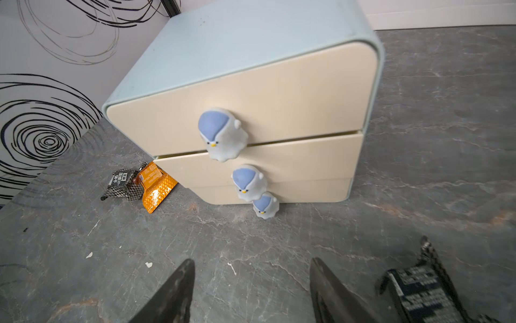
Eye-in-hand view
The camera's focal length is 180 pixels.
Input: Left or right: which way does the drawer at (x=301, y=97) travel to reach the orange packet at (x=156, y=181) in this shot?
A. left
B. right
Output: A. left
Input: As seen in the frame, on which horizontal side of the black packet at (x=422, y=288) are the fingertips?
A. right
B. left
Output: B. left
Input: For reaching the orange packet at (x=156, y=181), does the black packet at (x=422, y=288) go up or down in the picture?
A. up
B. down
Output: A. up
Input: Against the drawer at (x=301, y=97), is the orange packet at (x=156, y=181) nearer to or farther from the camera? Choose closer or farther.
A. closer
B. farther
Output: B. farther
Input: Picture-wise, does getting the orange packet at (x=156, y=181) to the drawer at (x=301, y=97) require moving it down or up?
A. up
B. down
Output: A. up
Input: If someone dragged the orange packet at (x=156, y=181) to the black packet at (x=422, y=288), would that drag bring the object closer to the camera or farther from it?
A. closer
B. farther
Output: A. closer
